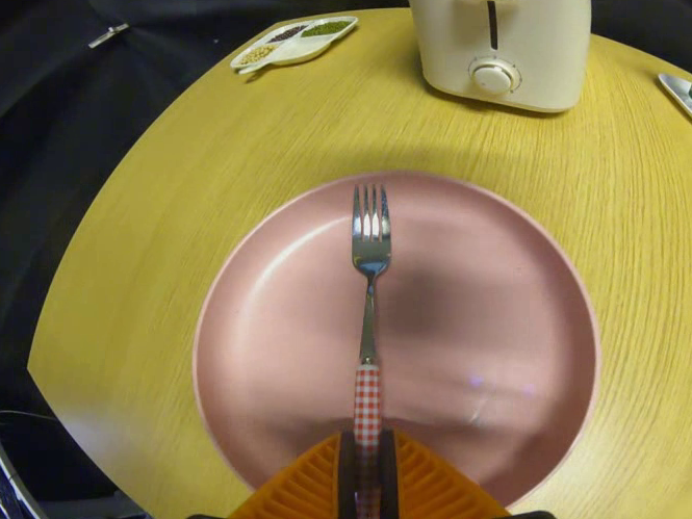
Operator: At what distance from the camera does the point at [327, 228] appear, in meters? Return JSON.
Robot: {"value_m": 0.207}
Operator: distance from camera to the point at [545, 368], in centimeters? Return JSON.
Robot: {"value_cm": 13.7}
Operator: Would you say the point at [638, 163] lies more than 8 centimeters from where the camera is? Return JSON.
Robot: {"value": true}
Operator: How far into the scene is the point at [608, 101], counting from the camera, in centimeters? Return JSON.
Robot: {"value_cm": 21.0}
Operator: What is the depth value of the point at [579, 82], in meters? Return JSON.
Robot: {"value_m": 0.178}
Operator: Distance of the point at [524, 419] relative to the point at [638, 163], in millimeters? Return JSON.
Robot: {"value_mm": 227}
